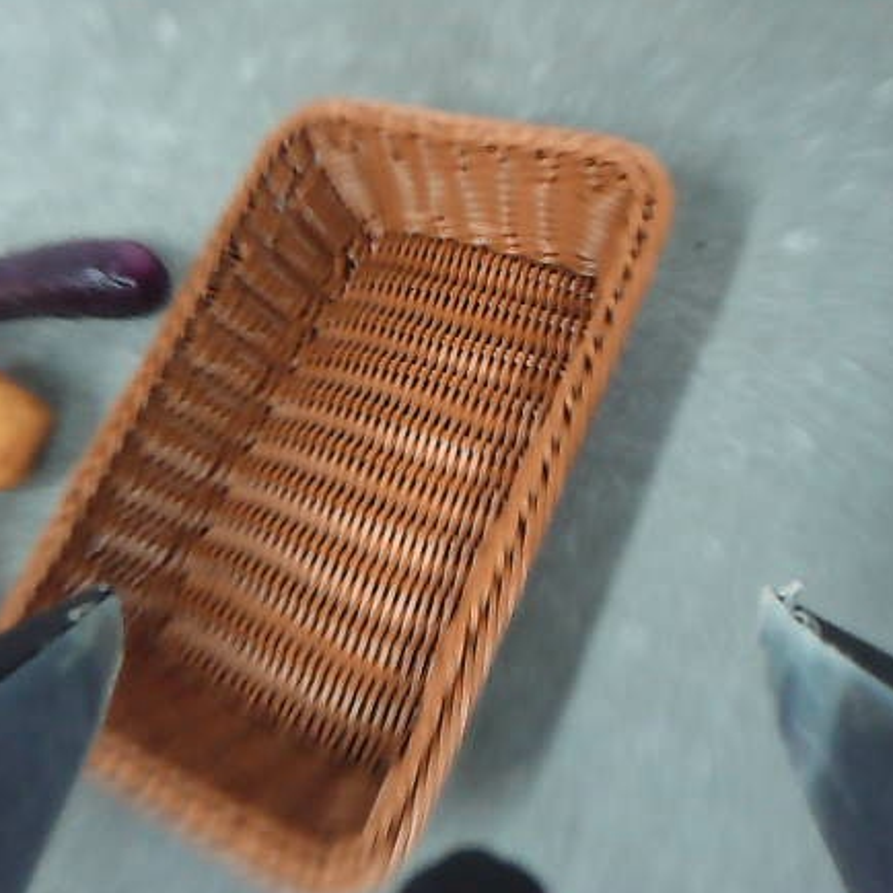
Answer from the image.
Seen from the camera, the basket lies at a depth of 398 mm.
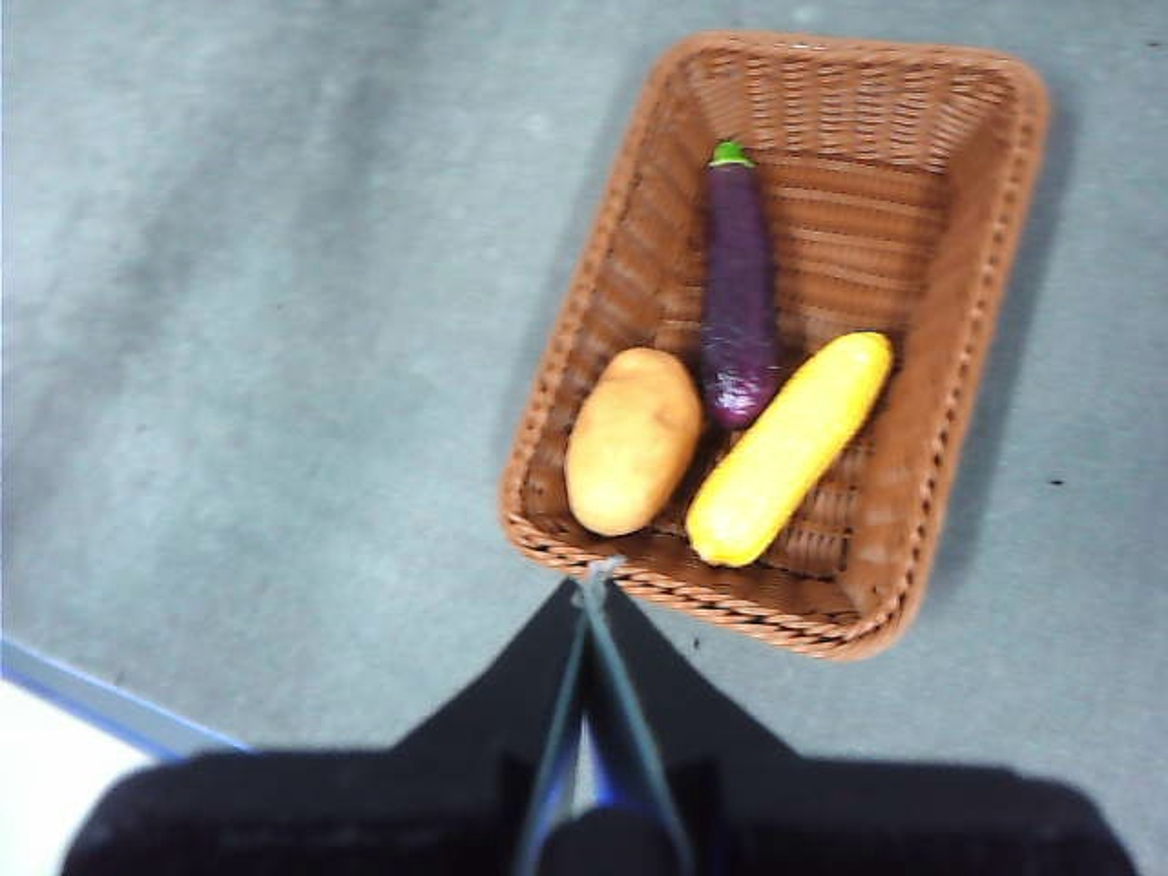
Seen from the camera, the bumpy yellow vegetable lies at a depth of 373 mm.
